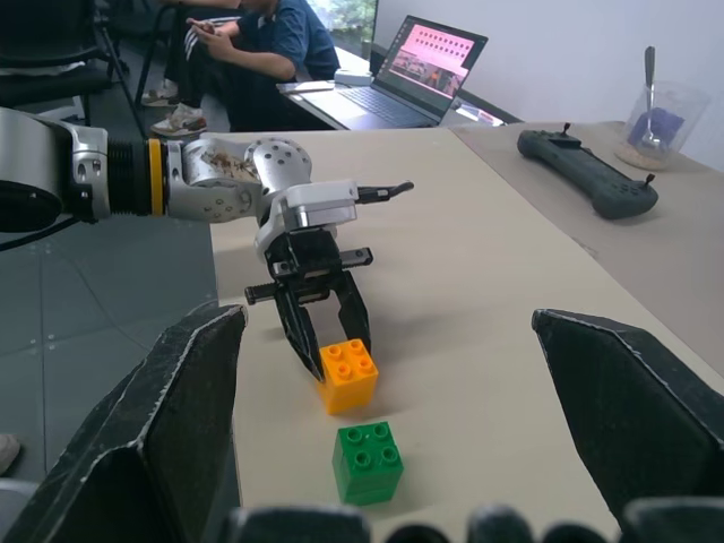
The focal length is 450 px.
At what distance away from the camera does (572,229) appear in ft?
1.737

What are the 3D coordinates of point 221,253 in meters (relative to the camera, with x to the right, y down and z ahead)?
(-0.129, -0.017, 0.421)

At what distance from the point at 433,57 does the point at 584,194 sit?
28.87 inches

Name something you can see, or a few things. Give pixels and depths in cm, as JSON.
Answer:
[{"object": "green cube", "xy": [367, 462], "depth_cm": 23.5}, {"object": "orange-yellow cube", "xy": [346, 376], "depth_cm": 28.1}]

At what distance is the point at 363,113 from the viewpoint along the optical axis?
1160 millimetres

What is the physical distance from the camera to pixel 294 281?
31.7 cm

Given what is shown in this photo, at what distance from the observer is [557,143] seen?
664 mm

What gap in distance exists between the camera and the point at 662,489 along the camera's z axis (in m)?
0.066

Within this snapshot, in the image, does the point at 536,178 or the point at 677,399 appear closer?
the point at 677,399

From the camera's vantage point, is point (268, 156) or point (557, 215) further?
point (557, 215)

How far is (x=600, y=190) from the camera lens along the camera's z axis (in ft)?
1.831

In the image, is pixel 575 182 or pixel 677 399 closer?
pixel 677 399

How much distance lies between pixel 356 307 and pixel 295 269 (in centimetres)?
5.2

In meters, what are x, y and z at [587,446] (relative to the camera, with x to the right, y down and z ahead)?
(0.043, 0.033, 0.083)

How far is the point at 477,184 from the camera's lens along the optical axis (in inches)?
23.26

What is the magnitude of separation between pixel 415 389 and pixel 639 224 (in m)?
0.413

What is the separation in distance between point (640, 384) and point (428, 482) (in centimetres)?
22.9

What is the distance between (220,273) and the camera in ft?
1.311
